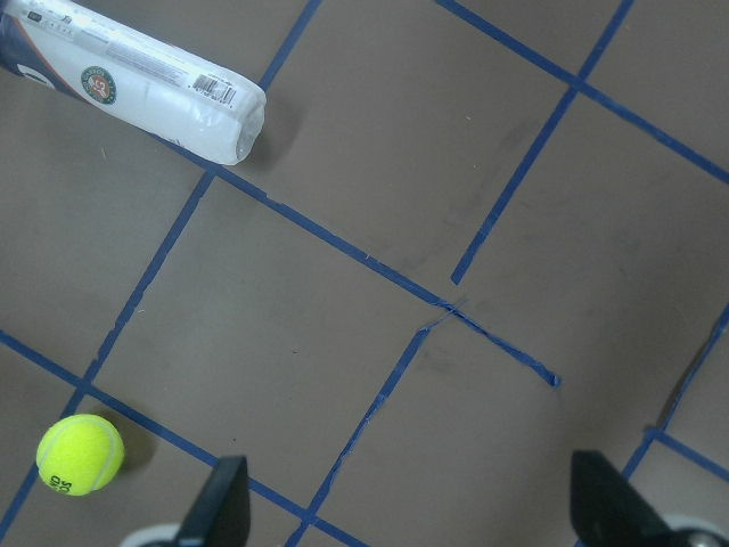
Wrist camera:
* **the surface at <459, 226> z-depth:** 49.0 cm.
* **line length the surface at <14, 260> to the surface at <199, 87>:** 25.2 cm.
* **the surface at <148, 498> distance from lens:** 50.3 cm.
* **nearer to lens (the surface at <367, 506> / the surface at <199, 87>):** The surface at <199, 87>.
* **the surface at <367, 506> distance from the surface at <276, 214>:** 28.9 cm.
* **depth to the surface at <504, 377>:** 49.8 cm.
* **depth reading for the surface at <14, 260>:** 49.1 cm.
